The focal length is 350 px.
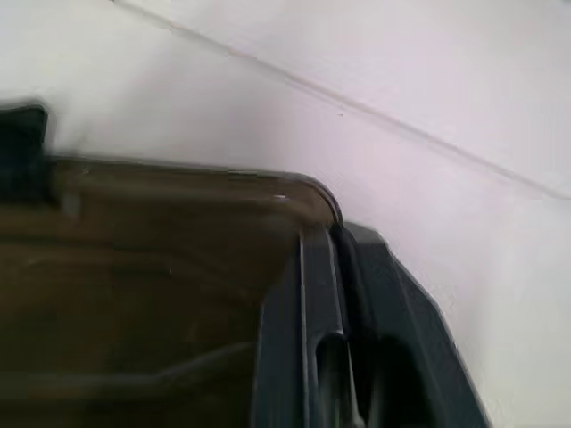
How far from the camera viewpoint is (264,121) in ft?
0.373

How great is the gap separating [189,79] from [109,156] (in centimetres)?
3.8

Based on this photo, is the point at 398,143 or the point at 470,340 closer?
the point at 470,340

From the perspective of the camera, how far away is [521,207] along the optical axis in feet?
0.404

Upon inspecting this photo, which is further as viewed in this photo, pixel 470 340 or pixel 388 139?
pixel 388 139

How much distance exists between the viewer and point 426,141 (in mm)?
127

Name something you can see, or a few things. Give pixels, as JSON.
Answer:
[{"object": "lid", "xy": [151, 285]}]

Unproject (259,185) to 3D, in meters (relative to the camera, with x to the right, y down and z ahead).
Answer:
(-0.008, -0.009, 0.107)

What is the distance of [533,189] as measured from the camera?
12.8 cm

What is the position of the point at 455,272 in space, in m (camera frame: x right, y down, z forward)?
(0.051, 0.018, 0.106)

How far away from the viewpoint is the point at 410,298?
0.063m

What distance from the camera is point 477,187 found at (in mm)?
122

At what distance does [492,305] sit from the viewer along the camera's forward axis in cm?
10.5

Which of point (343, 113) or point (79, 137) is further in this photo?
point (343, 113)

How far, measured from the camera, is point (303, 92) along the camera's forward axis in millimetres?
124

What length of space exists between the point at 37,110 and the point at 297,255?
91 mm

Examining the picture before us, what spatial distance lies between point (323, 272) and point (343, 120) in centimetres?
7.0

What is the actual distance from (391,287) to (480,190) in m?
0.079
